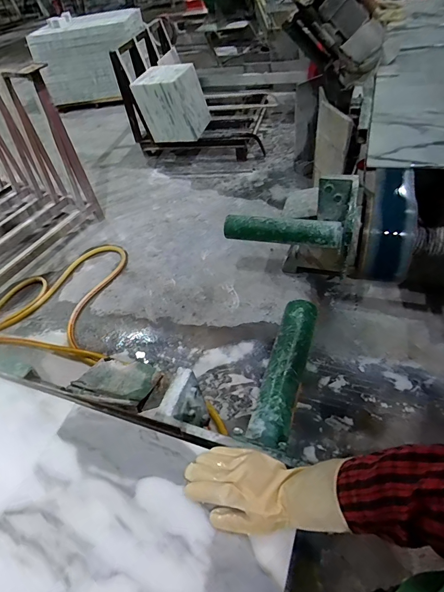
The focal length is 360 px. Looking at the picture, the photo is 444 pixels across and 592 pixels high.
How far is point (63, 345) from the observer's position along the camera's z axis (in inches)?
71.97

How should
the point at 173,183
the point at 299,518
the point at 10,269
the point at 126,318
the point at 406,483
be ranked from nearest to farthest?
the point at 406,483 → the point at 299,518 → the point at 126,318 → the point at 10,269 → the point at 173,183

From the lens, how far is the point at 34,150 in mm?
2295

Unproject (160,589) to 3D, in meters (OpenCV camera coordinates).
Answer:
(-0.085, 0.404, 0.506)

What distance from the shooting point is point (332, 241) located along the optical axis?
46.68 inches

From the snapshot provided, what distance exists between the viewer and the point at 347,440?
4.457 feet

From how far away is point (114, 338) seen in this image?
183.1 centimetres

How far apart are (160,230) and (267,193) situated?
814mm

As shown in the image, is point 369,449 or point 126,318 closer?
point 369,449

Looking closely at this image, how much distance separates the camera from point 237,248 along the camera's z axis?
2.17 m

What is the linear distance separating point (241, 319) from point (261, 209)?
849 millimetres

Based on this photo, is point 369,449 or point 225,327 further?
point 225,327

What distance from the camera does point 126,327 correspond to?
187.1 cm

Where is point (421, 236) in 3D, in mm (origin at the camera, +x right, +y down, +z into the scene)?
(606, -183, 1102)

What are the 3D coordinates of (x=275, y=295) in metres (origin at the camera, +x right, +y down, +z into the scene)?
(0.282, -0.004, 1.899)

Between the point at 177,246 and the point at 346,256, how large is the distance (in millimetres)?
1326

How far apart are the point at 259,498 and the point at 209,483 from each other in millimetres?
86

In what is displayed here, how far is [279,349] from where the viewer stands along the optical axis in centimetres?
87.4

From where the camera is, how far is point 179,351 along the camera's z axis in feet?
5.63

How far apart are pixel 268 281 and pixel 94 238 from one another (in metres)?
1.25

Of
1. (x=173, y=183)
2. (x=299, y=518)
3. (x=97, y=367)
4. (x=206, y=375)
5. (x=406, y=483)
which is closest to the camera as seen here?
(x=406, y=483)

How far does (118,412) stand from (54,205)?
2.22 m
